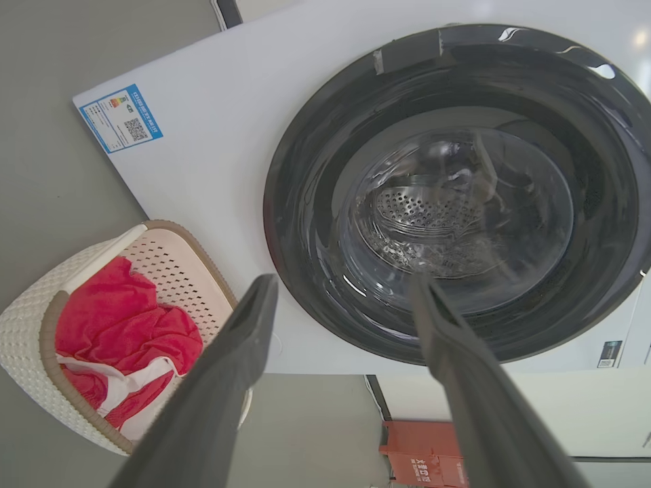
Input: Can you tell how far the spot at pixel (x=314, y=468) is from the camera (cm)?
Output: 100.5 cm.
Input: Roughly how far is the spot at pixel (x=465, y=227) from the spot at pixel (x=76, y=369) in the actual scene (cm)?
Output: 53.0 cm.
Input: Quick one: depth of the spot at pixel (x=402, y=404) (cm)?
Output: 147.8 cm.
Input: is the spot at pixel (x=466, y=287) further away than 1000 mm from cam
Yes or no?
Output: No.
